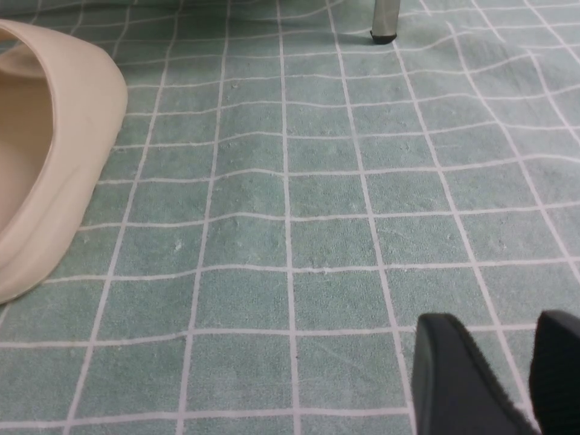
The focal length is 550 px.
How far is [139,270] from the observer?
296mm

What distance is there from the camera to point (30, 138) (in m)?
0.35

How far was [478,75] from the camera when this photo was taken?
0.42 m

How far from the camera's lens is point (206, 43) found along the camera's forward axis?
1.603 feet

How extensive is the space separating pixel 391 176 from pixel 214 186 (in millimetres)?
110

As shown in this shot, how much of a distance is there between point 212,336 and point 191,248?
6.2 cm

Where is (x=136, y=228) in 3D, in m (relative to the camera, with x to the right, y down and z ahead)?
(-0.090, 0.006, 0.320)

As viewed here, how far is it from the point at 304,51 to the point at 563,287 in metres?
0.29

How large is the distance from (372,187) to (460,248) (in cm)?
6.7

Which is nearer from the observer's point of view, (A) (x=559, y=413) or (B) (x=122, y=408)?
(A) (x=559, y=413)

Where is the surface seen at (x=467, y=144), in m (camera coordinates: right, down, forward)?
(0.115, -0.047, 0.360)

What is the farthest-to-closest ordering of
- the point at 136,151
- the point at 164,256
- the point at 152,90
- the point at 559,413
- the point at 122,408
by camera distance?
1. the point at 152,90
2. the point at 136,151
3. the point at 164,256
4. the point at 122,408
5. the point at 559,413

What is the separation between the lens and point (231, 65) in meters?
0.46

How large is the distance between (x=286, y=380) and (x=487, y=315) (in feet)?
0.33

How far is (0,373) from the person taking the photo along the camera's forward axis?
254 mm

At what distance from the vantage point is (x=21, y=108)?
362 mm

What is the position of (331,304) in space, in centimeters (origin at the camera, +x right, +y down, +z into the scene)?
(2.1, 4.3, 27.1)

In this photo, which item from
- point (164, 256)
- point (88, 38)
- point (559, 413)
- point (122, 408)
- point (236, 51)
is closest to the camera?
point (559, 413)

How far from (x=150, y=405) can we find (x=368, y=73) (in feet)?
0.99

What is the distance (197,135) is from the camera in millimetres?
386

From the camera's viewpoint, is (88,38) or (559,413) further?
(88,38)

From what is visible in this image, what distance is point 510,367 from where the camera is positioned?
241mm
